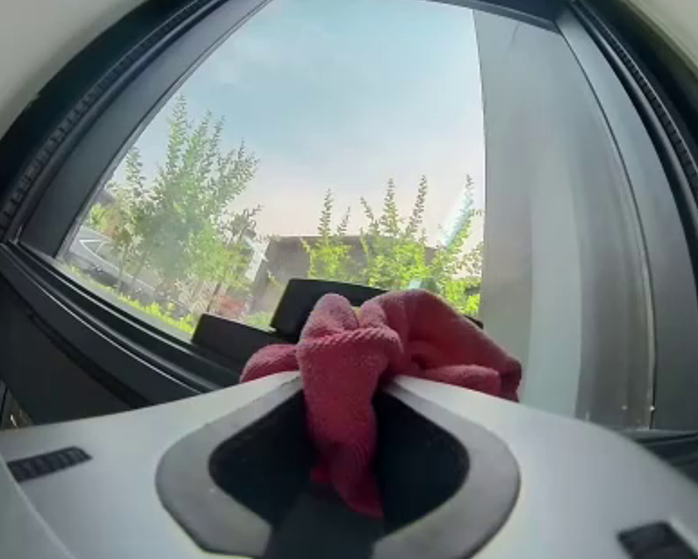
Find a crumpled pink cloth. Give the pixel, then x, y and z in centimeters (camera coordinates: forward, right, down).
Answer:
(376, 365), at (9.3, 0.9, 3.0)

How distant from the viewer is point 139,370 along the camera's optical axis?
112mm

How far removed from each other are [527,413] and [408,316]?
0.203 ft

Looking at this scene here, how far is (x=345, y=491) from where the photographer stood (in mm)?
89

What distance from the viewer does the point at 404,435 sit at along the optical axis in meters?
0.082

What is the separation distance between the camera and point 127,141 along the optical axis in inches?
11.12

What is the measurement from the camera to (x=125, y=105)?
253 mm

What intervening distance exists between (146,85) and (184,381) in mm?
409

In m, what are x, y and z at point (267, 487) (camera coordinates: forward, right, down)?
(0.075, -0.025, 0.067)

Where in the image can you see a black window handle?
(305, 309)

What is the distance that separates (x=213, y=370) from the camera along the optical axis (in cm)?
12.9

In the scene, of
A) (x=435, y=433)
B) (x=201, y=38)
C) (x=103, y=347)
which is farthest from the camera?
(x=201, y=38)

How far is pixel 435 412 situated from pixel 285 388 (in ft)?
0.161

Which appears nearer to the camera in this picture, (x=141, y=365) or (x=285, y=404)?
(x=285, y=404)

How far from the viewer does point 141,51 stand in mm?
233

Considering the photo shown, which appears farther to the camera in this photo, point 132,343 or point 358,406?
point 132,343

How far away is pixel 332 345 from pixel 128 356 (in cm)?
10.9

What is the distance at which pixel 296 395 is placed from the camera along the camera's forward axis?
0.088 m

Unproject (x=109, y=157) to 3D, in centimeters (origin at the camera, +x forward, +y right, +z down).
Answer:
(26.4, -31.8, -15.1)
